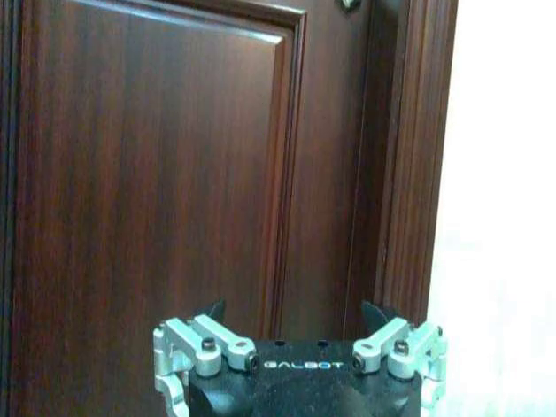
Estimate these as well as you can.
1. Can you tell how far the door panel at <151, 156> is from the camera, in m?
The depth is 0.456 m.
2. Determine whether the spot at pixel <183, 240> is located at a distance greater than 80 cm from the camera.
Nope.
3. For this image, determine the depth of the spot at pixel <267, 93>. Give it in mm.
That's 481 mm.
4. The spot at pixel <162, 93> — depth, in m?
Close to 0.455 m.
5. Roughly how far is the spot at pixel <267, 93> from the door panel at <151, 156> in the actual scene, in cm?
Estimated: 20.1 cm.
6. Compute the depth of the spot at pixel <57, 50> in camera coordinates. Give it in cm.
It's roughly 43.0 cm from the lens.
